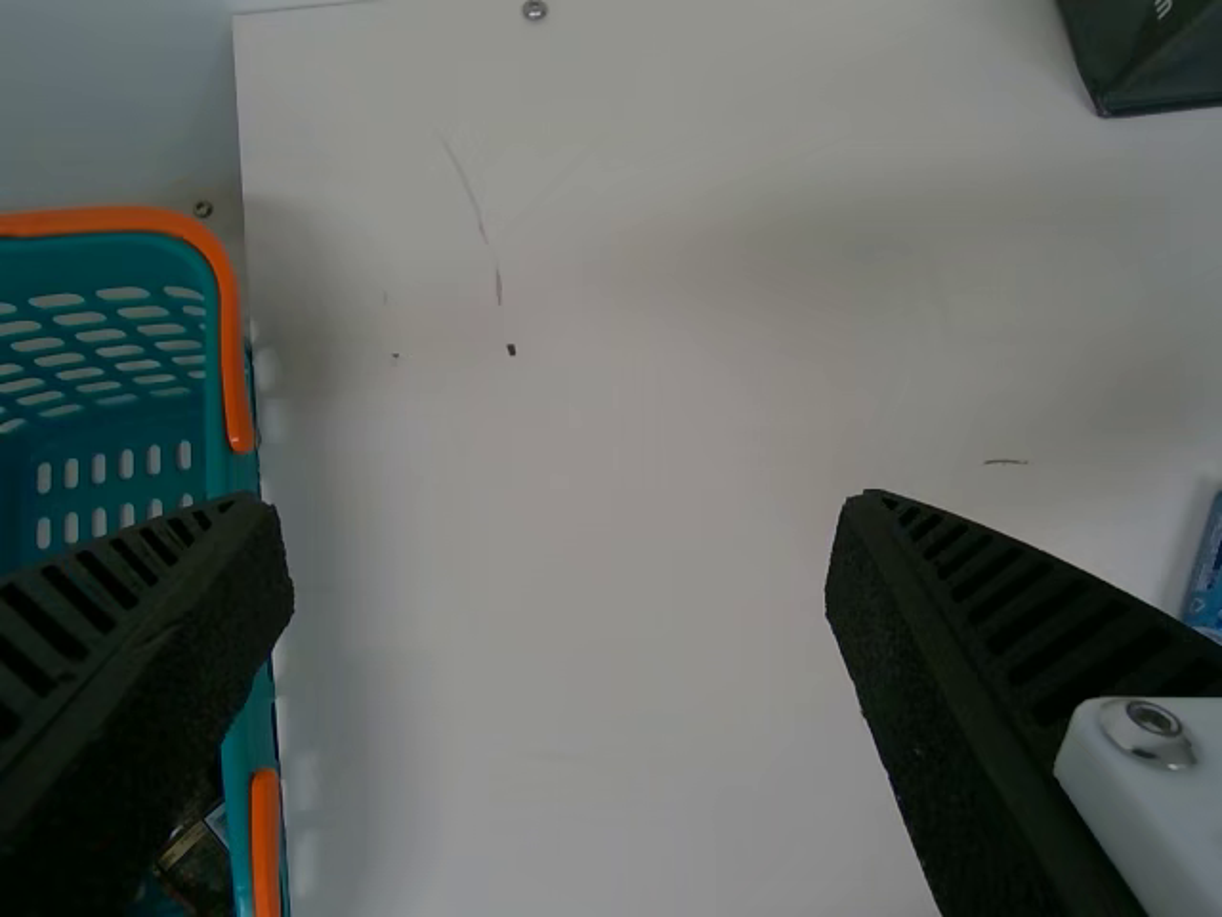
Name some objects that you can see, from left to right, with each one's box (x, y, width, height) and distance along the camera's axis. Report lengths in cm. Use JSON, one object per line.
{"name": "black plastic object", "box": [0, 495, 292, 420], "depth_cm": 7.9}
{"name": "teal plastic basket", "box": [0, 210, 279, 707], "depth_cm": 49.6}
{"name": "black plastic object", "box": [825, 491, 397, 426], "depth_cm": 8.1}
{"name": "blue packet", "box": [1180, 493, 42, 149], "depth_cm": 35.7}

